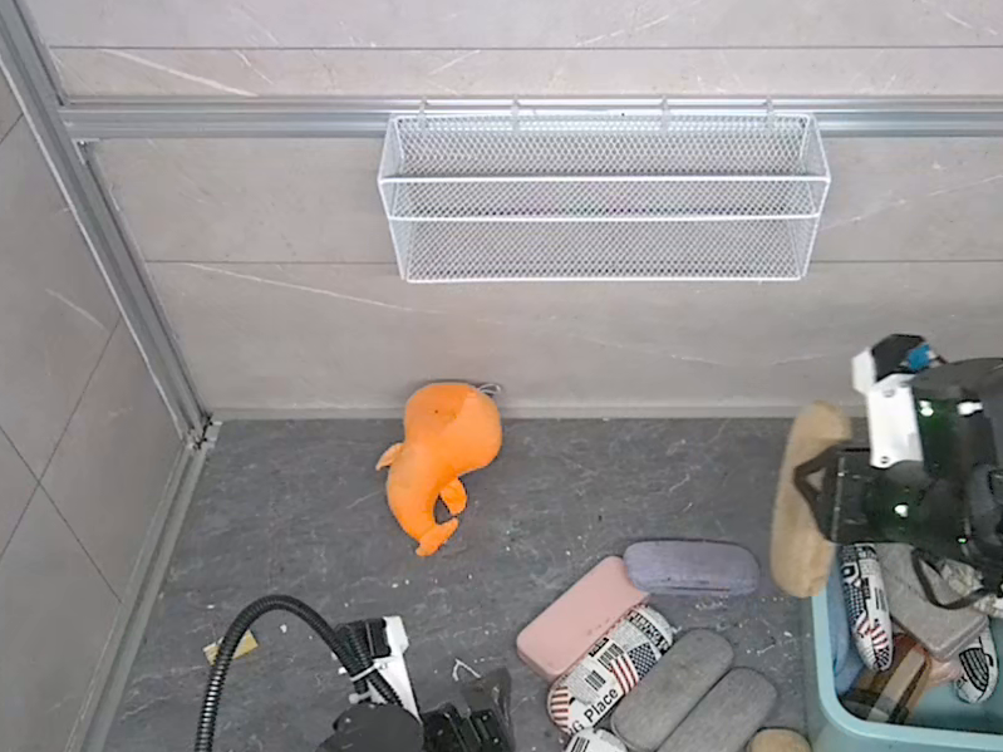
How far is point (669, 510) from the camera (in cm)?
113.5
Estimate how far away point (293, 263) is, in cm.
108.7
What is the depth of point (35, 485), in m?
0.930
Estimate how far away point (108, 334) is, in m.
1.076
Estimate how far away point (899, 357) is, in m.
0.636
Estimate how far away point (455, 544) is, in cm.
108.9
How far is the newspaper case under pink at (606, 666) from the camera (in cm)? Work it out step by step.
Opposite edges: (553, 720), (660, 612)
Real size ~ 16.4 cm
Size in pixels = sqrt((660 - 553)**2 + (720 - 612)**2) = 152 px
Focal length ~ 910 px
Distance from the camera = focal length * real size / size in pixels = 910 * 16.4 / 152 = 98.2 cm
